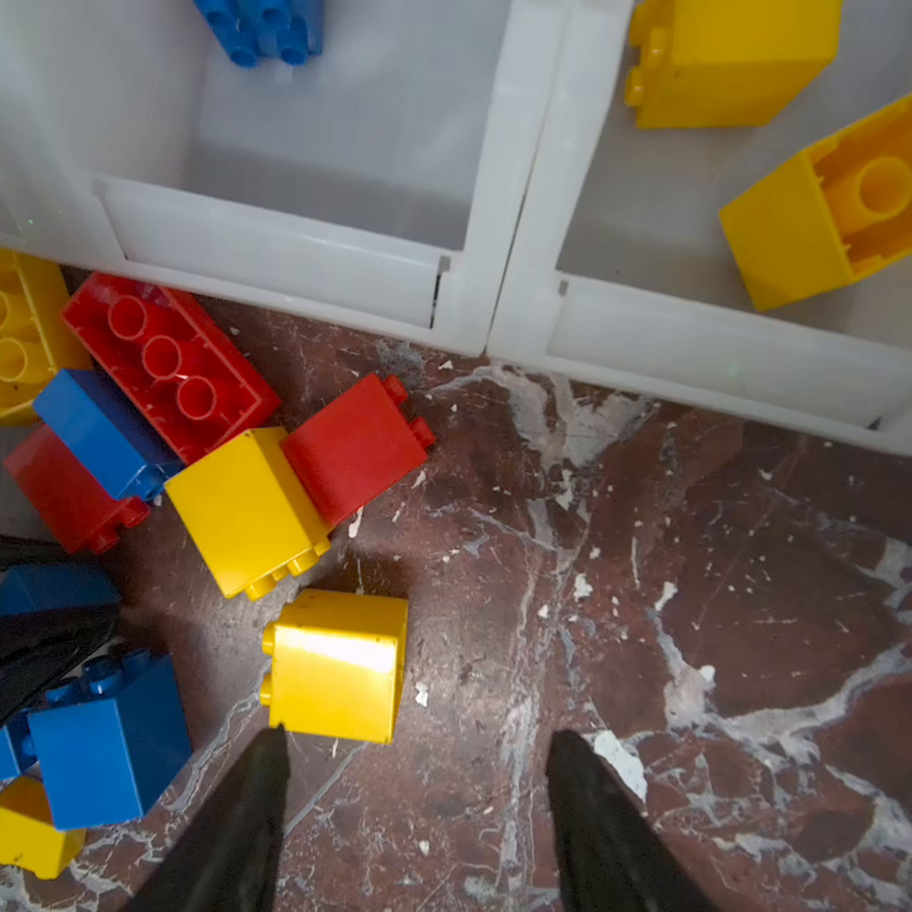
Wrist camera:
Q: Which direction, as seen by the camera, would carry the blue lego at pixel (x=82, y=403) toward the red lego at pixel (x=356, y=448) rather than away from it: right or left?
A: right
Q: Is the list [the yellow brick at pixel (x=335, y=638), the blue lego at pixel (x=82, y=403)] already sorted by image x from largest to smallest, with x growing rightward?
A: yes
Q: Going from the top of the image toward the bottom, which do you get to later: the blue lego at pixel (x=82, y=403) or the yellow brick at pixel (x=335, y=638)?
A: the yellow brick
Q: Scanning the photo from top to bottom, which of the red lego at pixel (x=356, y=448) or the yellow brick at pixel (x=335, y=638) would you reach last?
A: the yellow brick
